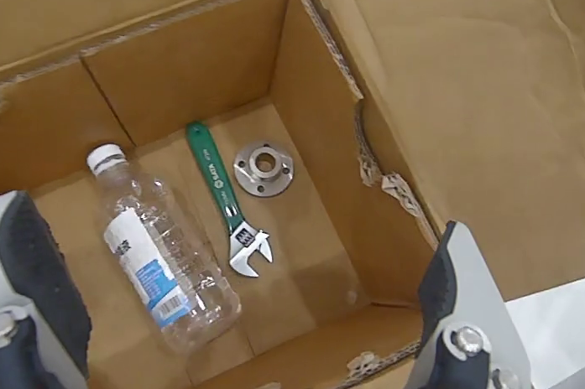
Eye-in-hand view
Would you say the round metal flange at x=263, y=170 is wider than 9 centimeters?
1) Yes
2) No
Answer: 2
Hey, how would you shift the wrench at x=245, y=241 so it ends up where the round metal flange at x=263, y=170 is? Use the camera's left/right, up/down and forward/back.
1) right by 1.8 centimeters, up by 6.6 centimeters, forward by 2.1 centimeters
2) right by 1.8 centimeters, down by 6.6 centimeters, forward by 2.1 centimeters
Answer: 1
